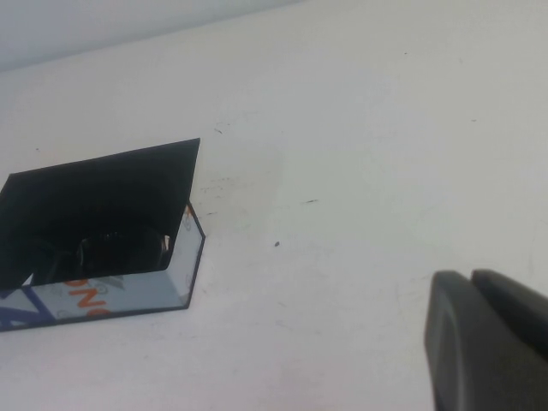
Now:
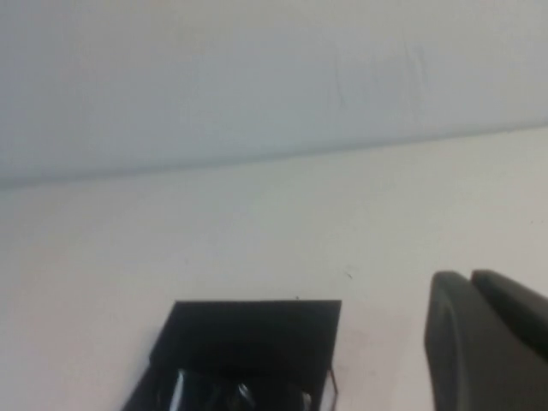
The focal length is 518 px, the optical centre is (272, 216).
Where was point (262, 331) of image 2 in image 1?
[111, 183]
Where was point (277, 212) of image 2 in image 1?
[143, 89]
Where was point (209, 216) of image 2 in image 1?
[66, 104]
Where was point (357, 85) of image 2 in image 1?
out of view
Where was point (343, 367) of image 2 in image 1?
[213, 213]
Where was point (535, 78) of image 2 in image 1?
out of view
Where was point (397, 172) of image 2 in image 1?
[272, 33]
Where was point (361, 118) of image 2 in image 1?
out of view
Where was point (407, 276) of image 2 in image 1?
[281, 121]
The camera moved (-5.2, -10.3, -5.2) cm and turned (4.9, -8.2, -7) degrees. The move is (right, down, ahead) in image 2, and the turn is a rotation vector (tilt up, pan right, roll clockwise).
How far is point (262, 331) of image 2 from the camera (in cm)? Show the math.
Match in image 1: (111, 183)
Lens distortion: small
Without the rotation = (111, 183) rotated by (-4.9, 8.2, 7) degrees = (192, 213)
Disparity in y = 213 − 331 = -118 px
Pixels from centre = 213 − 216 = -3 px
Depth = (focal length × move down − pixels from centre × move ahead) / disparity = (518 × (-10.3) − (-3) × (-5.2)) / (-118) = (-5335.4 − 15.6) / (-118) = -5351 / (-118) = 45.3 cm
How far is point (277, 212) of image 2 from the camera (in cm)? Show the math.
Match in image 1: (143, 89)
Lens distortion: small
Without the rotation = (143, 89) rotated by (-4.9, 8.2, 7) degrees = (234, 128)
Disparity in y = 128 − 212 = -84 px
Pixels from centre = 128 − 216 = -88 px
Depth = (focal length × move down − pixels from centre × move ahead) / disparity = (518 × (-10.3) − (-88) × (-5.2)) / (-84) = (-5335.4 − 457.6) / (-84) = -5793 / (-84) = 69.0 cm
